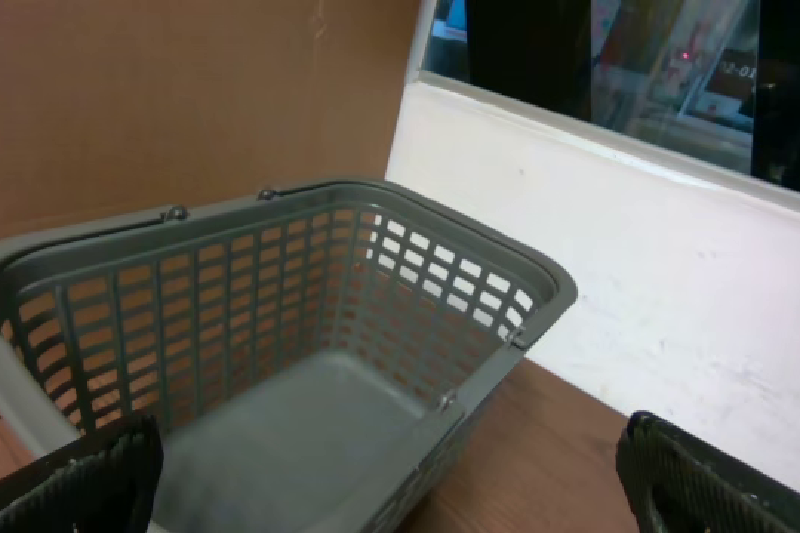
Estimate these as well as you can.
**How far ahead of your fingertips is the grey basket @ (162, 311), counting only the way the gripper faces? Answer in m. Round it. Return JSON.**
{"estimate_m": 0.29}

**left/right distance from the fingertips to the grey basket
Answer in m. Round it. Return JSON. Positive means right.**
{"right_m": -0.20}

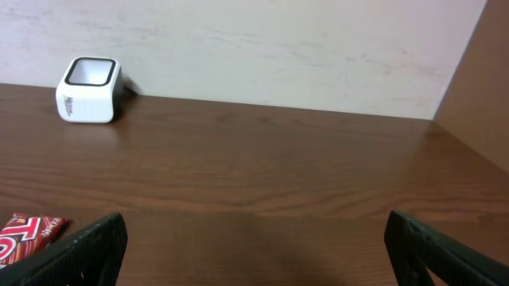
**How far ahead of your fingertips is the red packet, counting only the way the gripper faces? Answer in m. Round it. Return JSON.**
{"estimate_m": 0.11}

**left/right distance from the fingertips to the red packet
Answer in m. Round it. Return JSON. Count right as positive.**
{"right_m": -0.21}

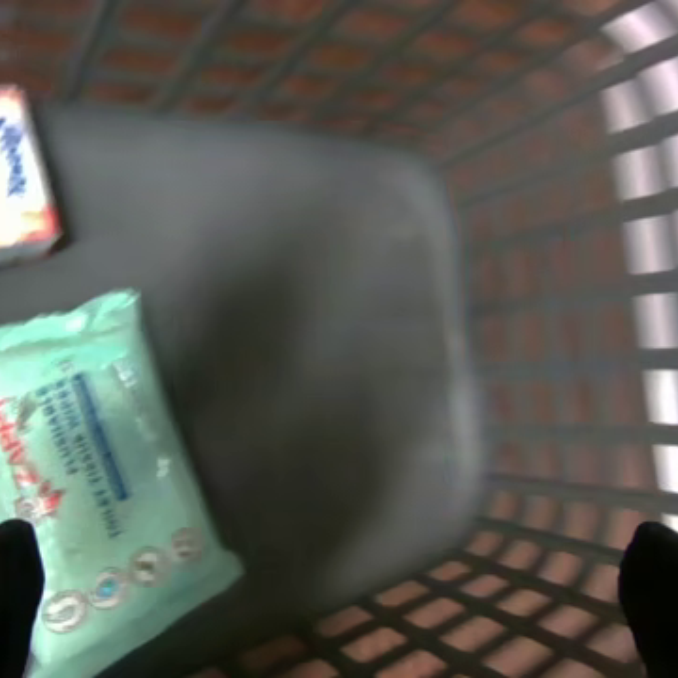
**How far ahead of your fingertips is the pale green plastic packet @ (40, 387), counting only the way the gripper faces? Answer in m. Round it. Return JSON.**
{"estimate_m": 0.11}

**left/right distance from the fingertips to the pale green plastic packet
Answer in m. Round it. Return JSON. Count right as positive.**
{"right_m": -0.10}

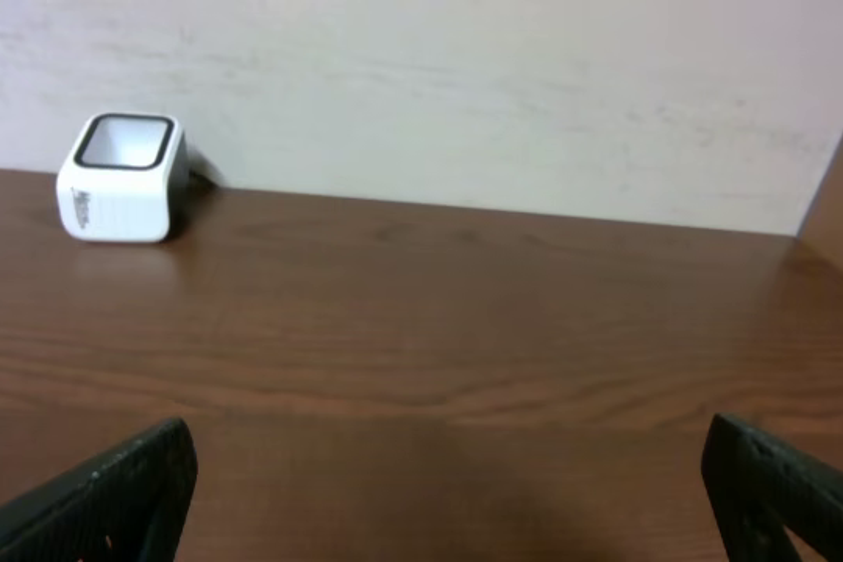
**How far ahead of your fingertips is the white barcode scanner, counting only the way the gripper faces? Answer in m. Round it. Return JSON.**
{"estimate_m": 0.35}

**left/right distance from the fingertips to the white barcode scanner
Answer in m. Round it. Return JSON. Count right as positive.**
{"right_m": -0.27}

